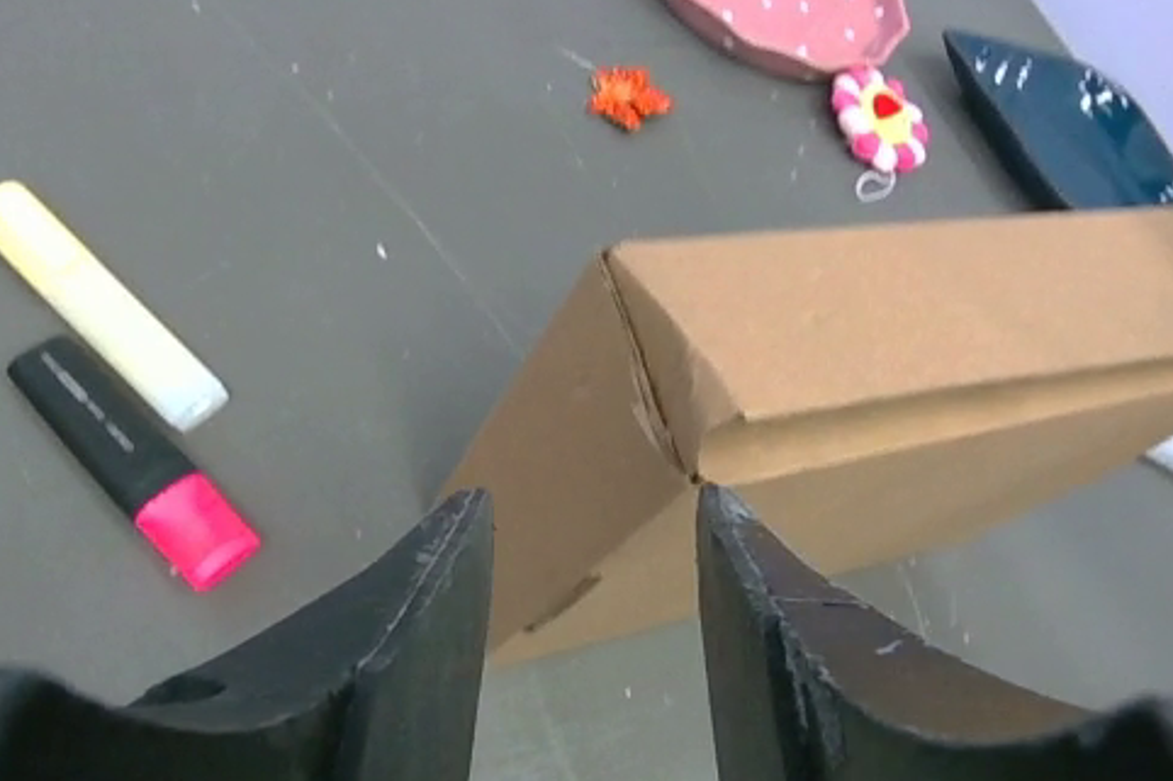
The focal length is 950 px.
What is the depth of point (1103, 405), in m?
0.250
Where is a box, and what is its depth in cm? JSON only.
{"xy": [894, 385], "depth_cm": 20.2}
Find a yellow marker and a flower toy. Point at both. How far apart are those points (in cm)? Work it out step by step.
Yellow marker: at (137, 344), depth ≈ 34.2 cm
Flower toy: at (882, 125), depth ≈ 56.1 cm
Offset in the image plane ≈ 36.6 cm
Depth offset = 56.1 - 34.2 = 21.9 cm
Straight-line distance = √(offset in the image plane² + depth offset²) = √(36.6² + 21.9²) = 42.7 cm
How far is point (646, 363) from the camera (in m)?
0.202
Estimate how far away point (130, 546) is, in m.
0.321
